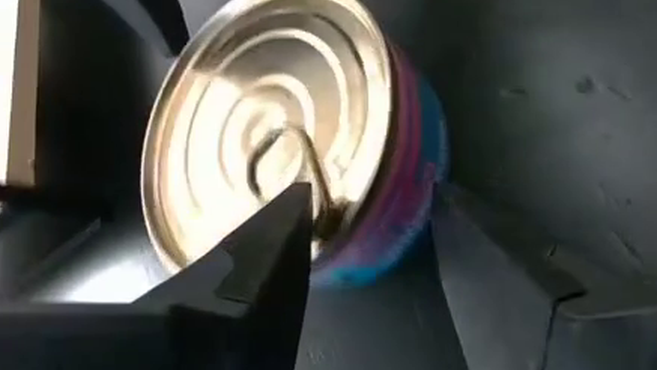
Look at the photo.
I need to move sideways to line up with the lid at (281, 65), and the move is 24 mm left.
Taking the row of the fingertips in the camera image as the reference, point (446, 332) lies below it.
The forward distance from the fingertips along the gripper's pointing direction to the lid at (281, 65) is 29 mm.
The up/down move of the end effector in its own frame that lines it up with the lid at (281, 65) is 26 mm up.
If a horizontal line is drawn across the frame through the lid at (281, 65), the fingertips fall below it.
